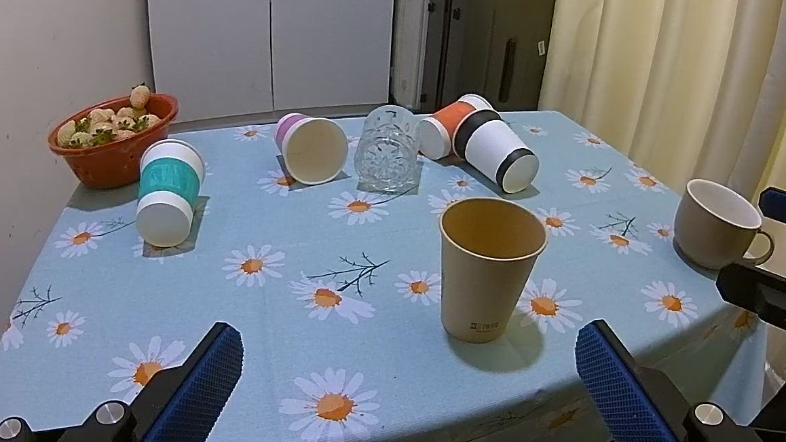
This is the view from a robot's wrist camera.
**Any beige mug in view? Answer yes or no.**
Yes.

**Do you have the black-banded white cup in sight? Answer yes or no.**
Yes.

**Point to the brown paper cup, then give the depth in meters.**
[489, 265], 0.241 metres

**Locate an orange cup and estimate the distance from the camera (meters).**
[451, 125], 0.511 metres

